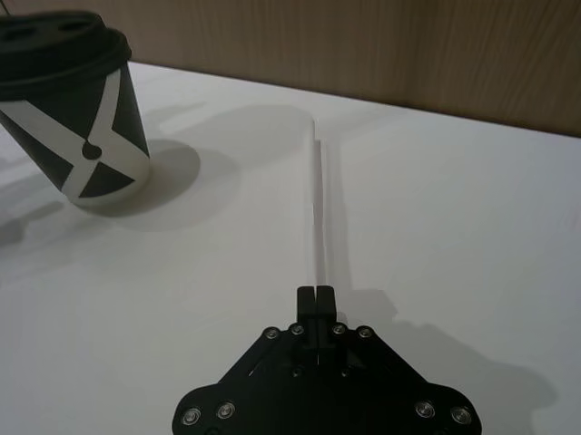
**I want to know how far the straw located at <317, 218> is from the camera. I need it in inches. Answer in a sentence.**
The range from the camera to the straw located at <317, 218> is 9.1 in.

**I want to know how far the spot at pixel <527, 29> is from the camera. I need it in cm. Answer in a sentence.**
Looking through the camera, the spot at pixel <527, 29> is about 24.9 cm away.

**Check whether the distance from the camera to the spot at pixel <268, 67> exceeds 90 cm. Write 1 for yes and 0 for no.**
0

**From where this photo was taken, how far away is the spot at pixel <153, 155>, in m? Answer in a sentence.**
The spot at pixel <153, 155> appears at a camera distance of 0.295 m.

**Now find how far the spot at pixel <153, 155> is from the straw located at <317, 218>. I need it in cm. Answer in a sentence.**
As the crow flies, the straw located at <317, 218> to the spot at pixel <153, 155> is 15.3 cm.

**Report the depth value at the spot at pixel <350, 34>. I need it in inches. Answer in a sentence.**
The camera is separated from the spot at pixel <350, 34> by 12.0 in.

